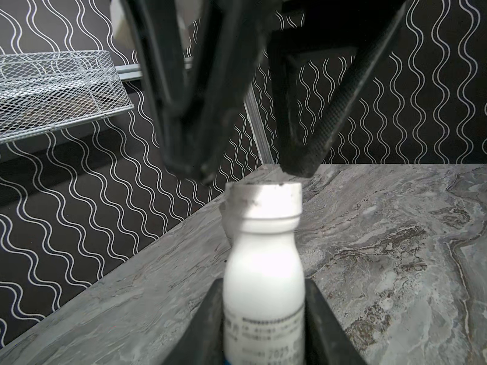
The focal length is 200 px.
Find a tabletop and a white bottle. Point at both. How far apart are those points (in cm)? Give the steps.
Tabletop: pixel (422, 252), depth ≈ 28.8 cm
White bottle: pixel (264, 268), depth ≈ 7.2 cm
Offset in the image plane ≈ 23.4 cm
Depth offset = 28.8 − 7.2 = 21.6 cm
Straight-line distance = √(offset in the image plane² + depth offset²) = √(23.4² + 21.6²) = 31.8 cm
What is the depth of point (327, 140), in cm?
9.5
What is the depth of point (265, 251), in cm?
7.3
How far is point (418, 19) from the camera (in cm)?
41.9
